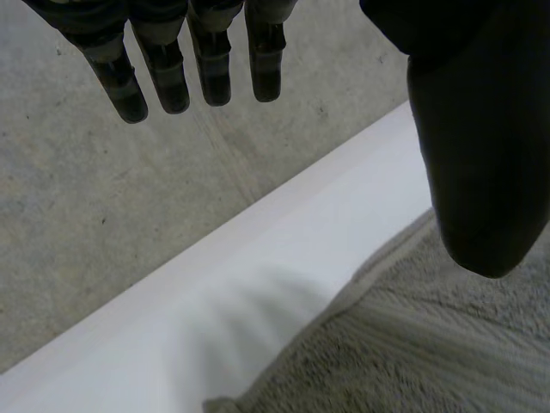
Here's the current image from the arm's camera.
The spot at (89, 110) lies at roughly 46 cm from the camera.
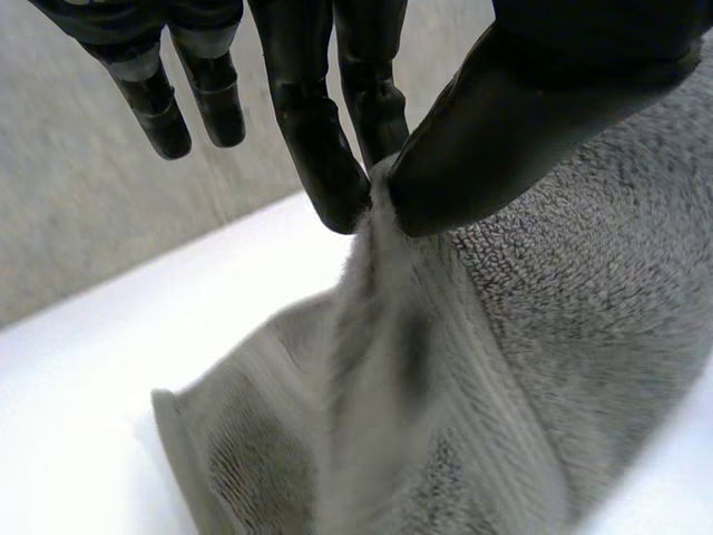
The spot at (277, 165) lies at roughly 73 cm from the camera.
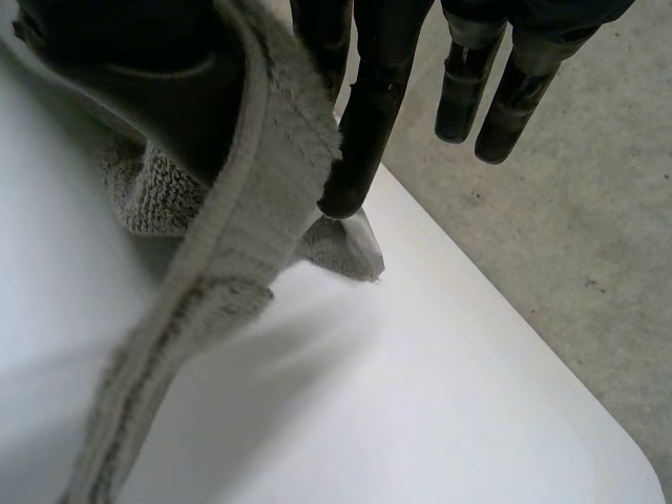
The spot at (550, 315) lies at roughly 62 cm from the camera.
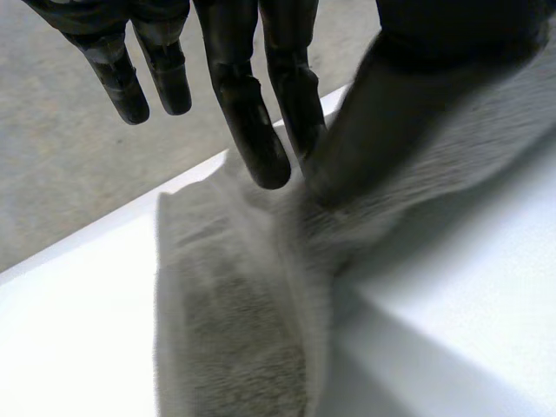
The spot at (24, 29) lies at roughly 50 cm from the camera.
